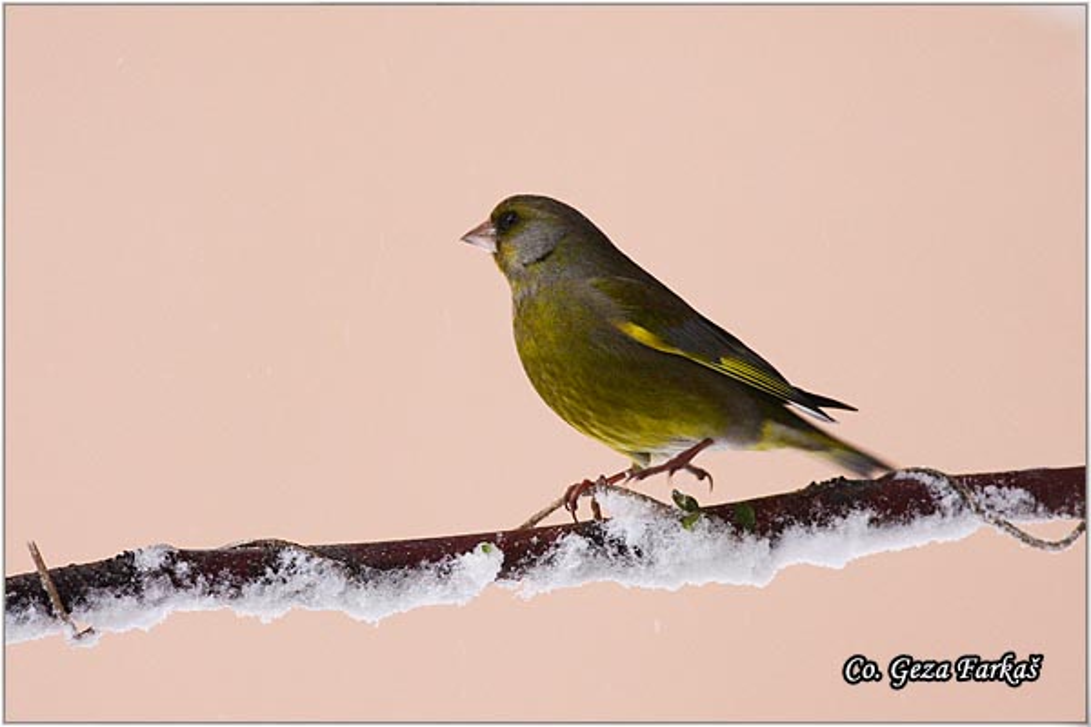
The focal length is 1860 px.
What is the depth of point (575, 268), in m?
0.57
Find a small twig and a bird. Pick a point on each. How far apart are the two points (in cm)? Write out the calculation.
Small twig: at (999, 518), depth: about 54.7 cm
Bird: at (640, 355), depth: about 56.5 cm
Offset across the image: about 11.5 cm
Depth offset = 56.5 - 54.7 = 1.8 cm
Straight-line distance = sqrt(offset across the image^2 + depth offset^2) = sqrt(11.5^2 + 1.8^2) = 11.6 cm
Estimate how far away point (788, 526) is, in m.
0.54
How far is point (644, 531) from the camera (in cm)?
51.8
